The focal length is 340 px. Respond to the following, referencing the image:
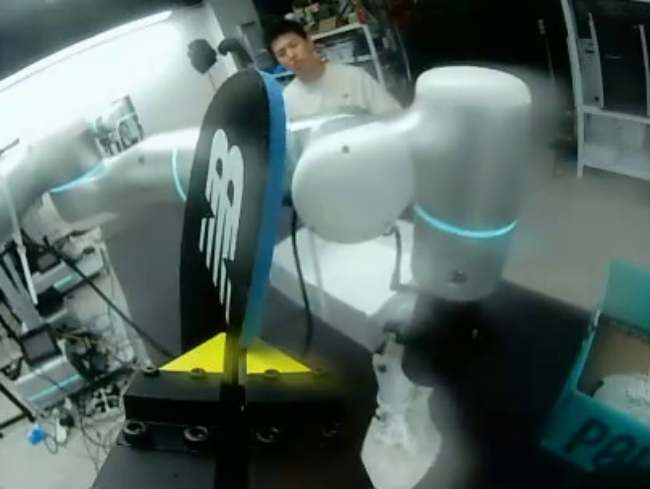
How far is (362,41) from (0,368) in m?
4.827

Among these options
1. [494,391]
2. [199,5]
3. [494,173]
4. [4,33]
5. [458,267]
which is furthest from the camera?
[199,5]

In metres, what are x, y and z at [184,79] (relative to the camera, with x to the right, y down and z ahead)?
(-1.918, -2.353, 4.146)

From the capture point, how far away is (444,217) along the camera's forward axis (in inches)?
10.33

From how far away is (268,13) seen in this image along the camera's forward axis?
4519 millimetres

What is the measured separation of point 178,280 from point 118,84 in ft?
13.425

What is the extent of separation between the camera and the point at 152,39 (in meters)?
3.696

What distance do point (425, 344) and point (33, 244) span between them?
3841 millimetres

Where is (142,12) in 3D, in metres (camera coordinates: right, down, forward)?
(-2.379, -3.272, 3.444)

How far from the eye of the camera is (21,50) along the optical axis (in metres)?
2.533

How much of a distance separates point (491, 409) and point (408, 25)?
3723mm

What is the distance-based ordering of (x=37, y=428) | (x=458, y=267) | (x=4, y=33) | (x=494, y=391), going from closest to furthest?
(x=458, y=267)
(x=494, y=391)
(x=37, y=428)
(x=4, y=33)

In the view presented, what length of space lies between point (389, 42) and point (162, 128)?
3.230 m

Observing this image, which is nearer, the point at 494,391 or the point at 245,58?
the point at 494,391

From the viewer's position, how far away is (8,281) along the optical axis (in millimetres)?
1354

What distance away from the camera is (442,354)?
35.4 centimetres

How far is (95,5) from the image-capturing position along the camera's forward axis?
116.75 inches

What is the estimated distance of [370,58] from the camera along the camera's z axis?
124.57 inches

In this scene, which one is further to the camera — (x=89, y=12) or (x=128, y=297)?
(x=89, y=12)

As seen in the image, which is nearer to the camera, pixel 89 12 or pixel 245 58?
pixel 89 12

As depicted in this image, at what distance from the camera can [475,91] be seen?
0.667 ft

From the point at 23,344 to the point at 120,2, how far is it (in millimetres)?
4513

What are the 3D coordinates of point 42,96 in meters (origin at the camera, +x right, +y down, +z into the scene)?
(-3.577, -1.918, 2.978)
